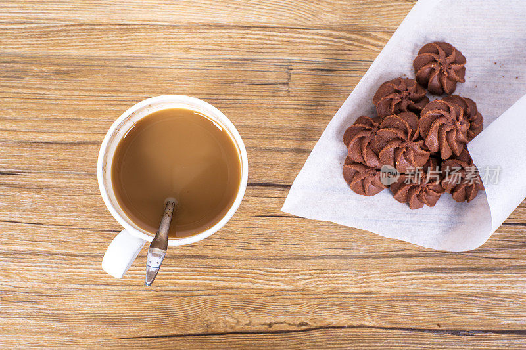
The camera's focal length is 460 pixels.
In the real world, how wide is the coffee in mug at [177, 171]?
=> 7.6 cm
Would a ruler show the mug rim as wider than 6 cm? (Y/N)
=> Y
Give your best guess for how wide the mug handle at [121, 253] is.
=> 1.6 cm
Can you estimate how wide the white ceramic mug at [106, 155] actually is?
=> 8.2 cm
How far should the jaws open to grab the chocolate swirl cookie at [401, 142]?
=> 3.6 cm
